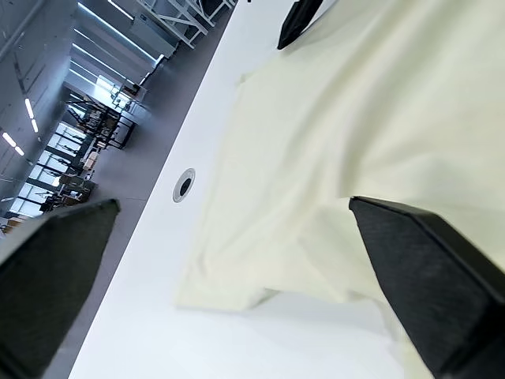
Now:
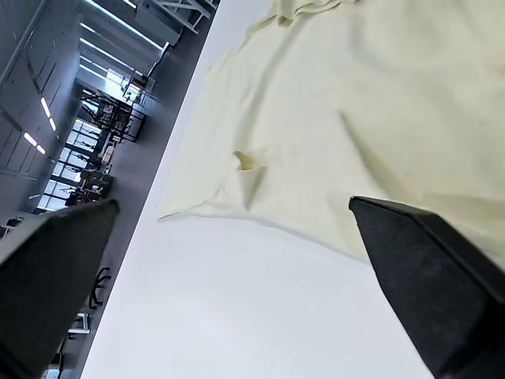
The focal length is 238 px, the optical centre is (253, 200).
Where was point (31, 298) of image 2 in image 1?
on the gripper
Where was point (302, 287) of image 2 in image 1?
out of view
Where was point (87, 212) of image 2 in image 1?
on the gripper
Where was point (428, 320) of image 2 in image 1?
on the gripper
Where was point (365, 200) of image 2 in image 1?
on the gripper
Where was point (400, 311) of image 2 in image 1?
on the gripper
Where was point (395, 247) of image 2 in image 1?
on the gripper
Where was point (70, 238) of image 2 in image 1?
on the gripper
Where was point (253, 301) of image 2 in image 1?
out of view
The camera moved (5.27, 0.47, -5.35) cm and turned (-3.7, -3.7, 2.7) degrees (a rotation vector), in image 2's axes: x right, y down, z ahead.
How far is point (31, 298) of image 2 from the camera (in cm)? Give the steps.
Same point in image 1: it moves with the camera, so can't triangulate
Depth by eye ≈ 5.8 cm
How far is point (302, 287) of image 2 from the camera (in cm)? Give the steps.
Same point in image 1: out of view, so can't triangulate
Depth by eye ≈ 17.7 cm
